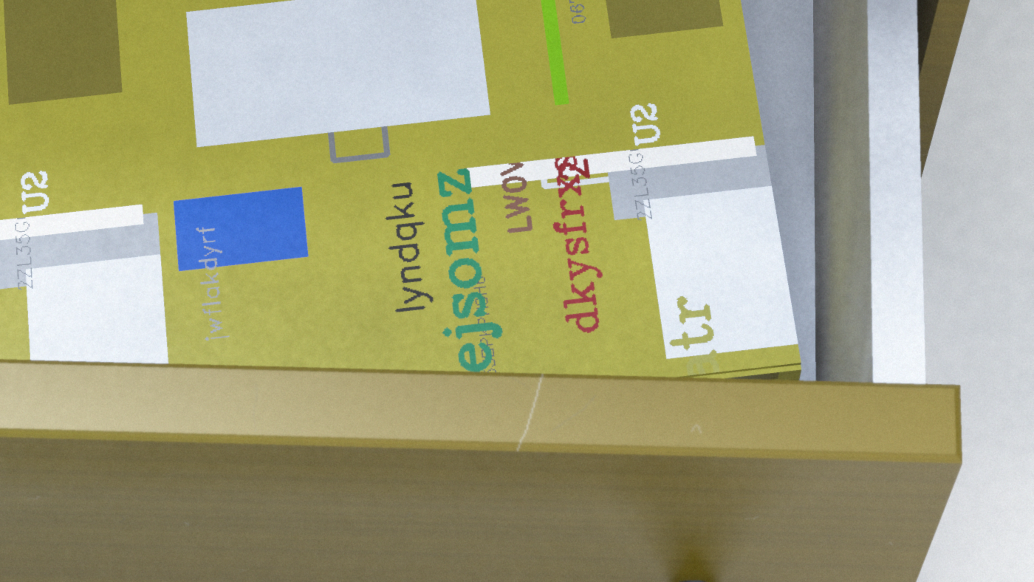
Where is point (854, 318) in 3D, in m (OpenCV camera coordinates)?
(0.056, 0.005, 0.467)

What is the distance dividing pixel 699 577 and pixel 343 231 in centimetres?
11.8

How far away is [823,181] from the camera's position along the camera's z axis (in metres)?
0.539

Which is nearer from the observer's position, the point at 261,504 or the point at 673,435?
the point at 673,435

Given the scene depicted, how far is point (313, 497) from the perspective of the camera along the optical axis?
0.427 meters

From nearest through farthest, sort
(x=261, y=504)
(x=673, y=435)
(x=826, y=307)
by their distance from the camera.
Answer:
(x=673, y=435), (x=261, y=504), (x=826, y=307)

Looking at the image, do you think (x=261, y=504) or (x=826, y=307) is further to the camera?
(x=826, y=307)

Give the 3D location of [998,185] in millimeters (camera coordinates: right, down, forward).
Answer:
(97, -21, 570)

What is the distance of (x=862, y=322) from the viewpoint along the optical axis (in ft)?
1.490

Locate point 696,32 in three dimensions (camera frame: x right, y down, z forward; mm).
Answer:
(35, -51, 555)

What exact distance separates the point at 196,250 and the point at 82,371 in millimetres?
130

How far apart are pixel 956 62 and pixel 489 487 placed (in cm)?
20.2

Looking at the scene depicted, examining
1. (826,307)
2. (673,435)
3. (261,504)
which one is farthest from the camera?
(826,307)

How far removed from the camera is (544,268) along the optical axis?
536mm

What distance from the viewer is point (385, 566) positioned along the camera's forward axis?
45.9 cm

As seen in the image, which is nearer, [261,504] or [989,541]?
[261,504]

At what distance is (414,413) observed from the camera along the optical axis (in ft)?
1.334

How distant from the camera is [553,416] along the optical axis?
40.6cm

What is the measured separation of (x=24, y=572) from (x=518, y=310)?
11.2cm

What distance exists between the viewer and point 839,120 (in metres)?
0.507

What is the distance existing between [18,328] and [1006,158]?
20.0 centimetres

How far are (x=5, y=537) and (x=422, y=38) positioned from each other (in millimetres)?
151

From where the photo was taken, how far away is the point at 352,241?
0.539 m
